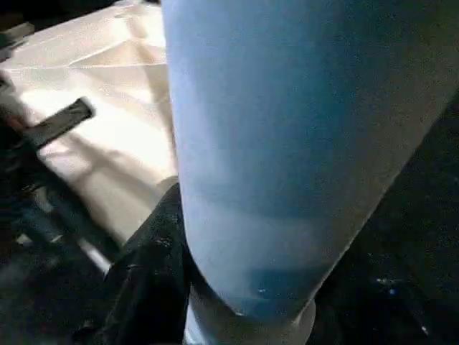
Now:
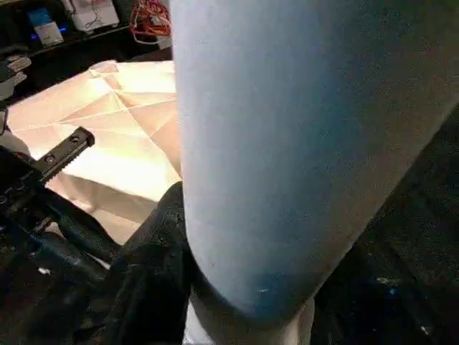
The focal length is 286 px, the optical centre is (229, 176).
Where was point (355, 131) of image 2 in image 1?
on the gripper
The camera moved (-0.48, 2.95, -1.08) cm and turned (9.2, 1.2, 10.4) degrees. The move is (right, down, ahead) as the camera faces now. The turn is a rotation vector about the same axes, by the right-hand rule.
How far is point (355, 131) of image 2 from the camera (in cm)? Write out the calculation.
Same point in image 1: it moves with the camera, so can't triangulate
Depth ≈ 4.1 cm
